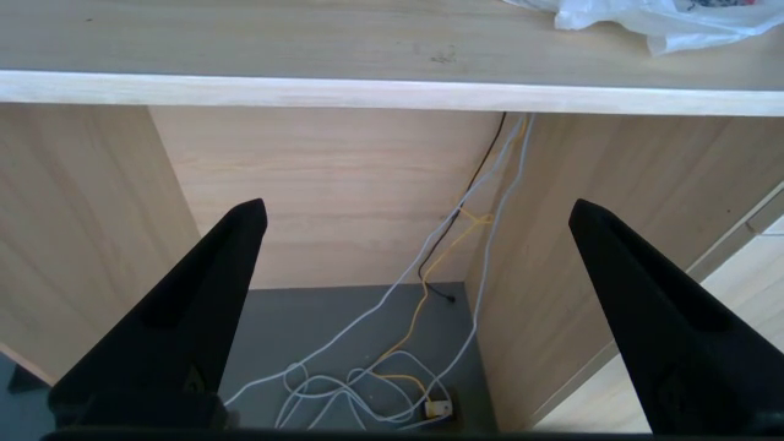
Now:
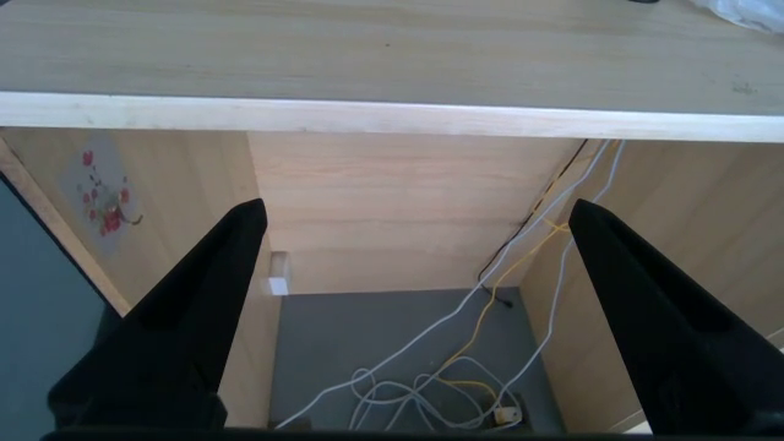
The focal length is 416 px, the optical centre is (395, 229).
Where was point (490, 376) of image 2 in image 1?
[425, 370]
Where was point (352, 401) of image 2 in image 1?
[282, 394]
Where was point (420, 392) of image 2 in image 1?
[352, 386]
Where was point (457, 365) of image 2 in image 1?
[392, 359]
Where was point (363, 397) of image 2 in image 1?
[293, 391]
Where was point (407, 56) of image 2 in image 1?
[34, 25]
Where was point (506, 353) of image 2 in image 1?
[443, 347]
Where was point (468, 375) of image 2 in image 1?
[402, 369]
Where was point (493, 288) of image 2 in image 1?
[436, 283]
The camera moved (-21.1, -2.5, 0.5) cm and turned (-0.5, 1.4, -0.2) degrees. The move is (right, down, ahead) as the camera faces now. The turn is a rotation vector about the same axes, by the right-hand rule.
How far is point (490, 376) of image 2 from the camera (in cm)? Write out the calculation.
In image 1: (425, 370)
Lens distortion: small
Without the rotation = (425, 370) rotated by (0.5, -1.4, 0.2) degrees = (414, 366)
Disparity in x = 414 - 490 = -76 px
Pixels from centre = 414 - 395 = 19 px
Depth = (focal length · move right - pixels from centre · move ahead) / disparity = (416 · (-21.1) - 19 · 0.5) / (-76) = (-8777.6 - 9.5) / (-76) = -8787.1 / (-76) = 115.6 cm
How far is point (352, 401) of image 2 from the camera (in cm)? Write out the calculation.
In image 1: (282, 394)
Lens distortion: small
Without the rotation = (282, 394) rotated by (0.5, -1.4, 0.2) degrees = (271, 391)
Disparity in x = 271 - 352 = -81 px
Pixels from centre = 271 - 395 = -124 px
Depth = (focal length · move right - pixels from centre · move ahead) / disparity = (416 · (-21.1) - (-124) · 0.5) / (-81) = (-8777.6 - (-62)) / (-81) = -8715.6 / (-81) = 107.6 cm
